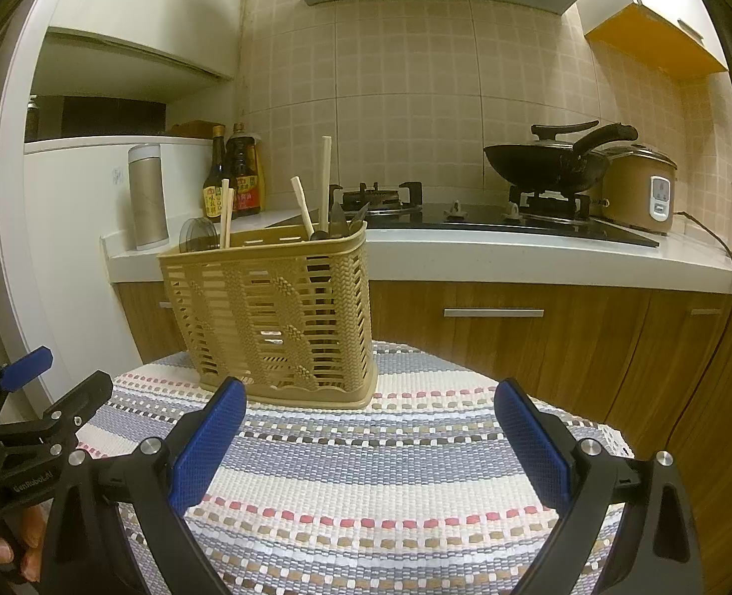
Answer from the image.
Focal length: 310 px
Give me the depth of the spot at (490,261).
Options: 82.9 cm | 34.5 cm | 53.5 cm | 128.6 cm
34.5 cm
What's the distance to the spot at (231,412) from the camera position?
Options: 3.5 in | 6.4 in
3.5 in
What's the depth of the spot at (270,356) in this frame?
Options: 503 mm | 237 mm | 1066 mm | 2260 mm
237 mm
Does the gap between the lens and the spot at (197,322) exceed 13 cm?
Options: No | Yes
Yes
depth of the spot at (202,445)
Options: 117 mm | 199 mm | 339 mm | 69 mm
69 mm
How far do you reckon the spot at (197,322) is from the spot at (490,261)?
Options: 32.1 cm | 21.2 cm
32.1 cm
